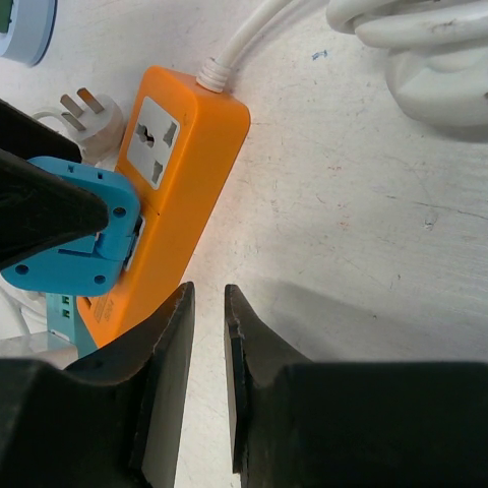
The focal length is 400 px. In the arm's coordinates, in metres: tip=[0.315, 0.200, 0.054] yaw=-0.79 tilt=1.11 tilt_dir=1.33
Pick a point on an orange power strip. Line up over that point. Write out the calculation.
Orange power strip: pixel (187, 131)
Spot straight below the gripper: (276, 286)
Offset right in the image ≈ -0.020 m
Offset up in the image ≈ 0.066 m
Image right, in the arm's axes = (cos(yaw), sin(yaw)) = (cos(-0.79), sin(-0.79)) = (0.704, -0.710)
Image up, in the arm's axes = (-sin(yaw), cos(yaw)) = (0.710, 0.704)
Move = offset right · image right + offset up · image up = -0.020 · (0.704, -0.710) + 0.066 · (0.710, 0.704) = (0.033, 0.061) m
Goal = tip + move = (0.315, 0.200) + (0.033, 0.061) = (0.348, 0.261) m
Distance to move = √(0.033² + 0.061²) = 0.069 m
Lined up before moving (within 0.02 m)? 0.069 ≥ 0.02, so no
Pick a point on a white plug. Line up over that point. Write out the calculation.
White plug: pixel (95, 126)
Spot straight below the gripper: (276, 286)
Offset right in the image ≈ -0.117 m
Offset up in the image ≈ 0.089 m
Image right, in the arm's axes = (cos(yaw), sin(yaw)) = (cos(-0.79), sin(-0.79)) = (0.704, -0.710)
Image up, in the arm's axes = (-sin(yaw), cos(yaw)) = (0.710, 0.704)
Move = offset right · image right + offset up · image up = -0.117 · (0.704, -0.710) + 0.089 · (0.710, 0.704) = (-0.019, 0.146) m
Goal = tip + move = (0.315, 0.200) + (-0.019, 0.146) = (0.296, 0.346) m
Distance to move = √((-0.019)² + 0.146²) = 0.147 m
Lined up before moving (within 0.02 m)? 0.147 ≥ 0.02, so no
